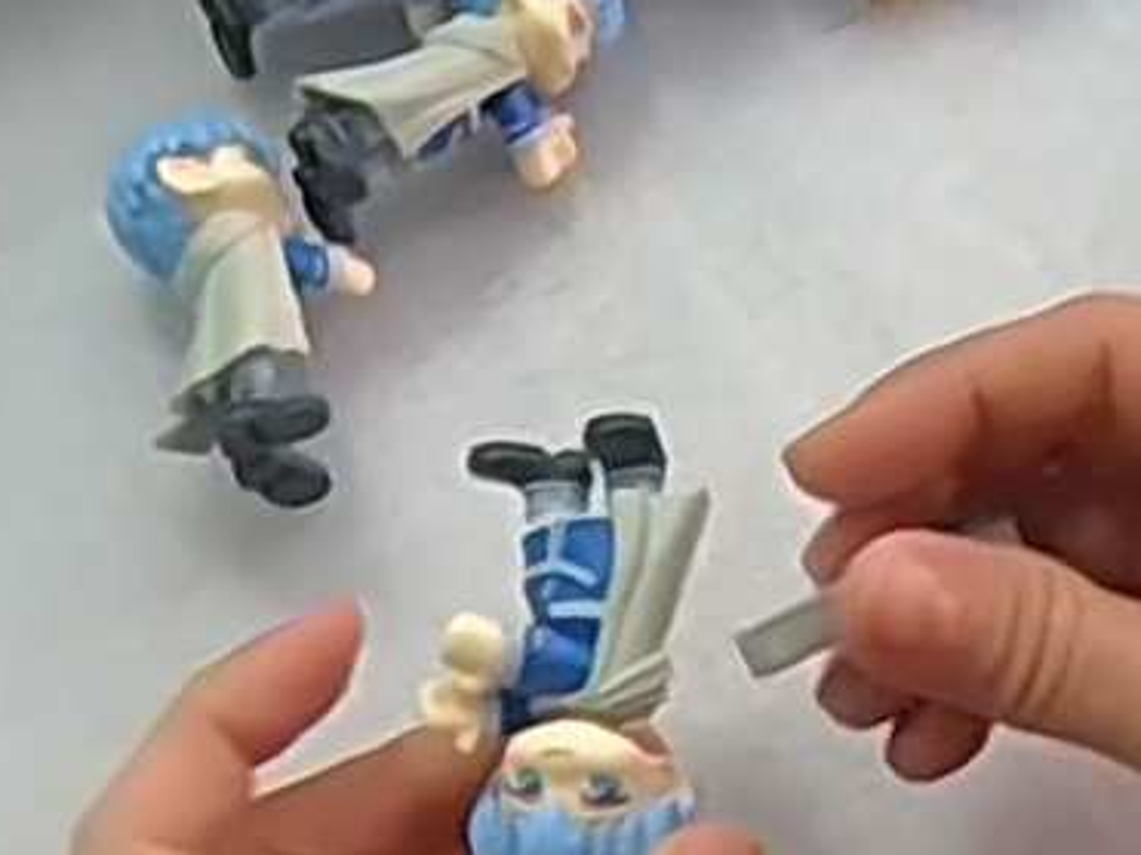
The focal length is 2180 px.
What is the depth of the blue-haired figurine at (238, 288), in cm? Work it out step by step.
Edges: (209, 115), (302, 509)
Physical span ~ 6.3 cm
Span in pixels = sqrt((302 - 209)**2 + (509 - 115)**2) = 405 px
Distance from the camera = focal length * physical span / span in pixels = 2180 * 6.3 / 405 = 33.9 cm
